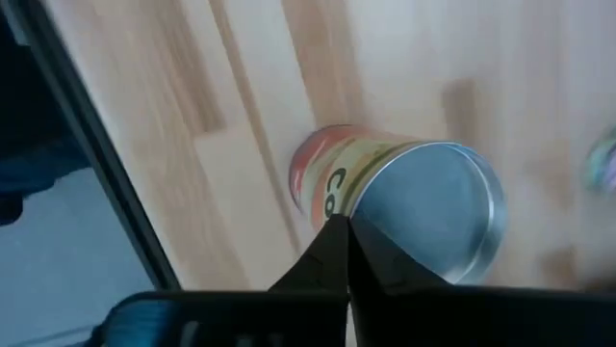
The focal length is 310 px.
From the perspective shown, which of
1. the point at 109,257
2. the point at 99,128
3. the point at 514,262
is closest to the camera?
the point at 99,128

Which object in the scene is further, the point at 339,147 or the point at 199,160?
the point at 199,160

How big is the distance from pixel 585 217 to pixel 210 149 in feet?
1.021

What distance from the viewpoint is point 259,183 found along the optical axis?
0.753 feet

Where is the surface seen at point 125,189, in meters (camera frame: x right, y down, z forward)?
(-0.127, 0.010, 0.213)

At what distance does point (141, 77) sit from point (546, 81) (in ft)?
0.942

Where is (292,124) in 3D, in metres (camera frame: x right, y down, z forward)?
(-0.013, -0.035, 0.221)

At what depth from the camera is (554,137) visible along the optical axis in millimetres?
241

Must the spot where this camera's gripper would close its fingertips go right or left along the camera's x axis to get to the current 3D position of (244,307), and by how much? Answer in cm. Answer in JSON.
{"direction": "left", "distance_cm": 1.8}

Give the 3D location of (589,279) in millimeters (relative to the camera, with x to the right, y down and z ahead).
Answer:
(251, 93, 279)

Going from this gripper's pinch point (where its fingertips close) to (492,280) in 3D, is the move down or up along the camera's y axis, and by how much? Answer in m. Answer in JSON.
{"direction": "down", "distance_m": 0.074}

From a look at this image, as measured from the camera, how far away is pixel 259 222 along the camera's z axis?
0.237 metres

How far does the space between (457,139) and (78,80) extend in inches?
10.40

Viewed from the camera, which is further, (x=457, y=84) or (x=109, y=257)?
(x=109, y=257)

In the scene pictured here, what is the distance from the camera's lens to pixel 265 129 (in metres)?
0.220

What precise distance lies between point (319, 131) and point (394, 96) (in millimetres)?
59

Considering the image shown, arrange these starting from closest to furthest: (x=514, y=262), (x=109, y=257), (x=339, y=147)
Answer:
(x=339, y=147)
(x=514, y=262)
(x=109, y=257)

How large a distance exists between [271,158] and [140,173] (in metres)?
0.094

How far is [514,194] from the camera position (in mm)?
251

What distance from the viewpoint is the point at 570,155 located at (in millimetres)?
246

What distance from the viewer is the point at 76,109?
0.647ft

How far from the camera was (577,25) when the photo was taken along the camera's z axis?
0.724 feet

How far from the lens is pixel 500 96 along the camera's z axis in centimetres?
22.9

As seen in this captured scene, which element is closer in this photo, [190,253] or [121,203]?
[121,203]

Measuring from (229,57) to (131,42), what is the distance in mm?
62

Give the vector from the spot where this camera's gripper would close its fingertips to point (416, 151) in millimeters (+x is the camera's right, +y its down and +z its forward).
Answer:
(30, -28, 12)

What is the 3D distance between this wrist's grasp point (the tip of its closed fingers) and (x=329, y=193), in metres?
0.026
